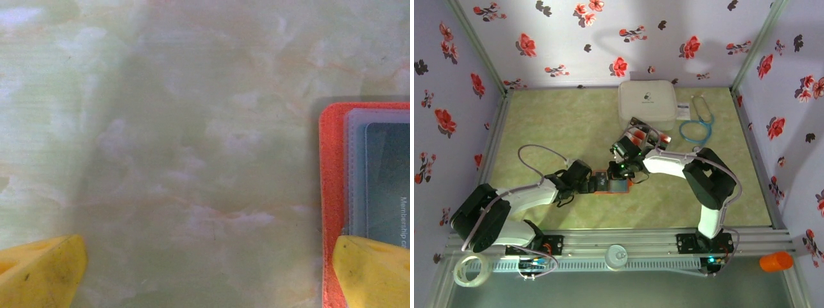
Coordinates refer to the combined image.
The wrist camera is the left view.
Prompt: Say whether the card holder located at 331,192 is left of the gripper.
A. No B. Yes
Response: A. No

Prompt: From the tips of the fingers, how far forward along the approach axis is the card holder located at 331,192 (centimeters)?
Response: 1.2 cm.

